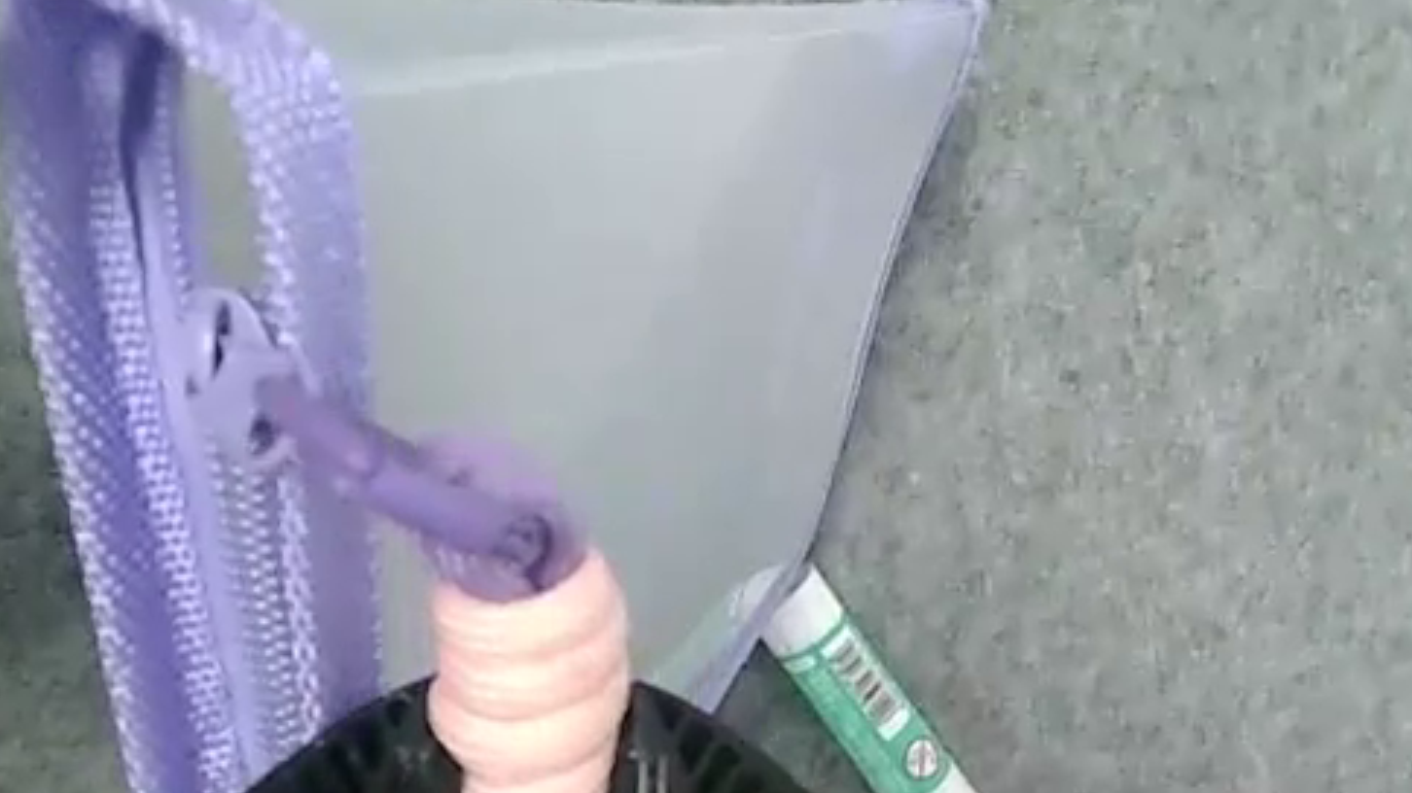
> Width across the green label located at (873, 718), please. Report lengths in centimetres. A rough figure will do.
Approx. 2 cm.
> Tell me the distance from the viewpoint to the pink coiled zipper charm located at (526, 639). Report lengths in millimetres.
Approx. 116 mm.
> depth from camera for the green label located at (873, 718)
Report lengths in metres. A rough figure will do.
Approx. 0.32 m.
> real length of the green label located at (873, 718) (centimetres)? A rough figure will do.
Approx. 5 cm.
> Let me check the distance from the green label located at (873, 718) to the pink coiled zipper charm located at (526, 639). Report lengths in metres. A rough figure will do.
Approx. 0.22 m.
